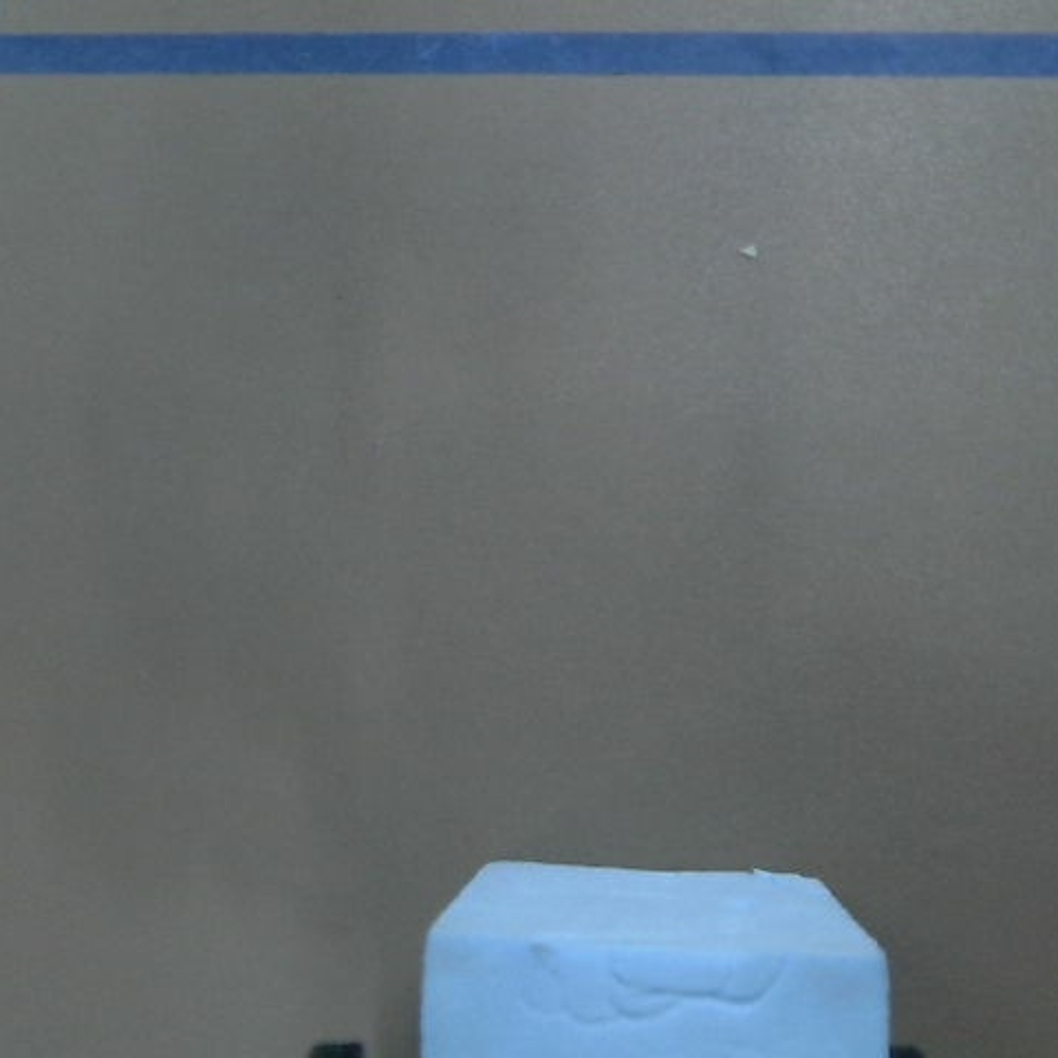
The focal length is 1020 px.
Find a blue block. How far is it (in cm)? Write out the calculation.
Position in the image: (552, 959)
Endpoints: (426, 959), (884, 959)
Size in the image = 884 − 426 = 458 px
Actual size ≈ 6.3 cm
Distance = focal length × actual size / size in the image = 1020 × 6.3 / 458 = 14.0 cm
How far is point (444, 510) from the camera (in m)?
0.206
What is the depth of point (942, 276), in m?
0.204
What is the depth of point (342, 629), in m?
0.204
